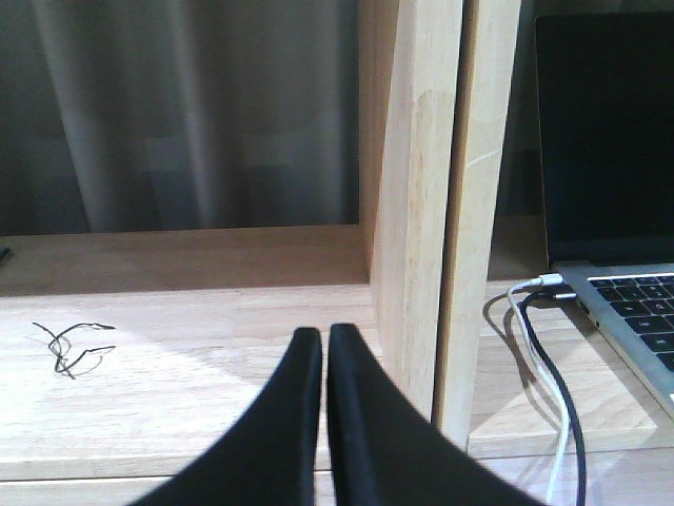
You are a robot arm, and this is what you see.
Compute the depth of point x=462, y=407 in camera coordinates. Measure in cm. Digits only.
29.7
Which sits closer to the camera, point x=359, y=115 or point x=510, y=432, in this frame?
point x=510, y=432
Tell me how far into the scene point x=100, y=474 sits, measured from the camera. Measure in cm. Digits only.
30.2
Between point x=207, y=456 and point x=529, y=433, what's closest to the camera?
point x=207, y=456
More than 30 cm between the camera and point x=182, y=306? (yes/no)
yes
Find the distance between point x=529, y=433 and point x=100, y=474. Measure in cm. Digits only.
25.0
